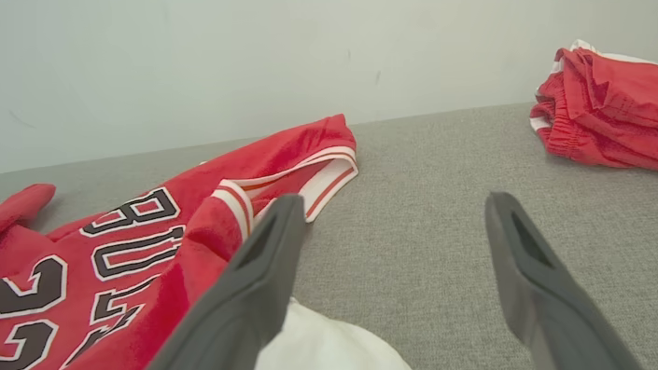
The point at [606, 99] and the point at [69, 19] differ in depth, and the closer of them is the point at [606, 99].
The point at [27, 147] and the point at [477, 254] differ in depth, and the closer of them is the point at [477, 254].
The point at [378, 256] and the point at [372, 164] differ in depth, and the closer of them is the point at [378, 256].
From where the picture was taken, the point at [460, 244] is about 26.1 cm away.
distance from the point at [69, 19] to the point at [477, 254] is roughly 64.5 cm
